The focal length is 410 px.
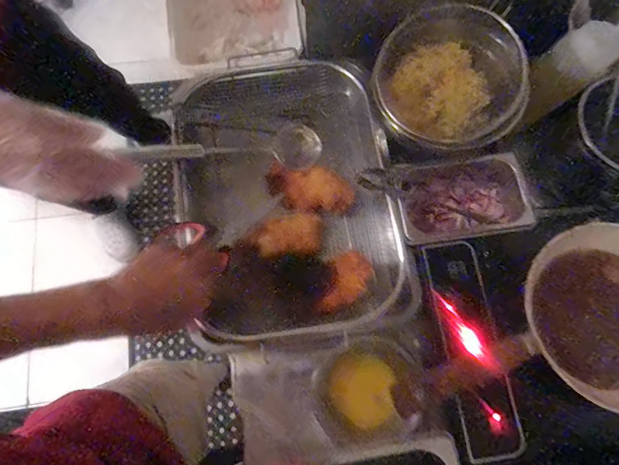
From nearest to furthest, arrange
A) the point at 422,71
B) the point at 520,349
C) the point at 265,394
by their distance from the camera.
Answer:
1. the point at 520,349
2. the point at 265,394
3. the point at 422,71

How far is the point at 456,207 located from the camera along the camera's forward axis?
572 mm

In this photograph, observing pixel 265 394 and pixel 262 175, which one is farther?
pixel 262 175

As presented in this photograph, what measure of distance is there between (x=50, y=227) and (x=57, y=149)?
1177 millimetres

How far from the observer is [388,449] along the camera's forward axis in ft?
1.504

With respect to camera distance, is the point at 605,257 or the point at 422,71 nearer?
the point at 605,257

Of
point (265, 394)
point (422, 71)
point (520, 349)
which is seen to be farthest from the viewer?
point (422, 71)

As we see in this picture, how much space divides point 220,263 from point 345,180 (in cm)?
20.4

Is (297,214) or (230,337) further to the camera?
(297,214)

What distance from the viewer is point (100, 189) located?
50.8 centimetres

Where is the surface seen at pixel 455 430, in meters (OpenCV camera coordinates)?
(0.162, 0.219, 0.458)

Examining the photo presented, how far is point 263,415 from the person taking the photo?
1.650ft

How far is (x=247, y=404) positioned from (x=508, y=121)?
0.474 m

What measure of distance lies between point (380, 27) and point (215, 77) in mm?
237

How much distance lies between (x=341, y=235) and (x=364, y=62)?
246mm

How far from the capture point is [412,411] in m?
0.467

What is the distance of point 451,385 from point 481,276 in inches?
5.49

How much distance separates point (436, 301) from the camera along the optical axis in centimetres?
50.6

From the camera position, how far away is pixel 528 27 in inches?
20.89

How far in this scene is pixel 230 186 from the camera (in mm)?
572

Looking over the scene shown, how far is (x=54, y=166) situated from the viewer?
0.450 meters

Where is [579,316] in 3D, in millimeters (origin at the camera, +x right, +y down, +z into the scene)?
(315, 98, 481)

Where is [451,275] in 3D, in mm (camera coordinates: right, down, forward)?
(179, 54, 520)
